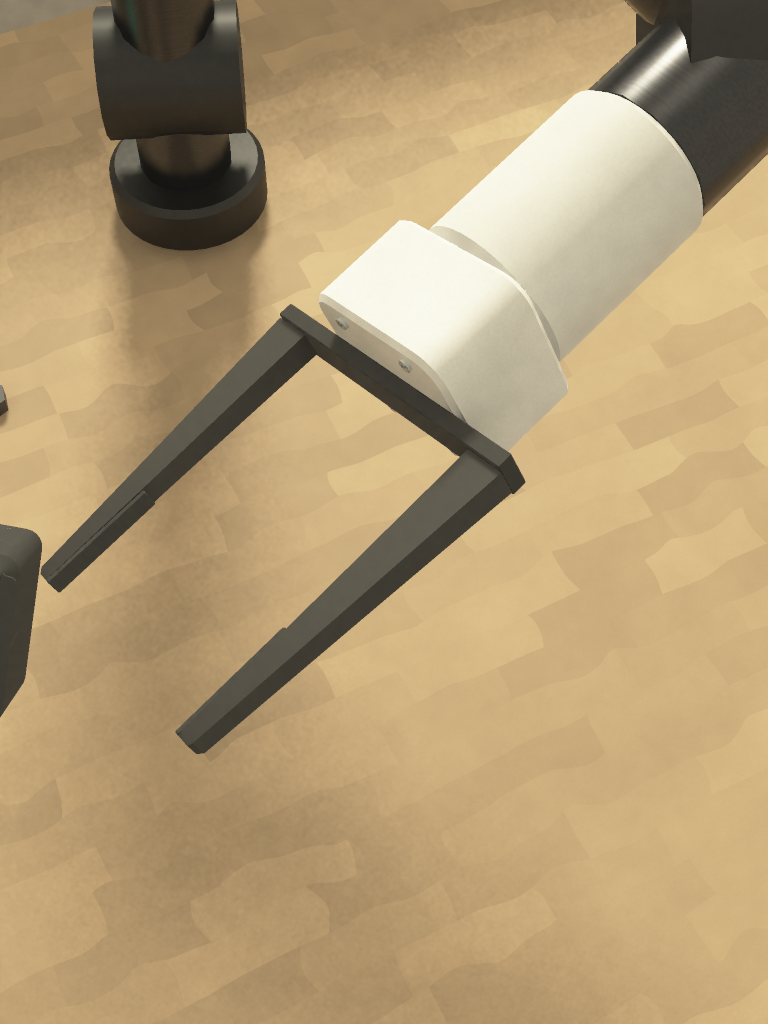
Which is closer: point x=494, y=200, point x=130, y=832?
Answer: point x=494, y=200
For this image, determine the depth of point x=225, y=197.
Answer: 854 millimeters
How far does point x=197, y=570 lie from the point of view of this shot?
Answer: 748 millimeters
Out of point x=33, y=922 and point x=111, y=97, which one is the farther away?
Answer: point x=111, y=97
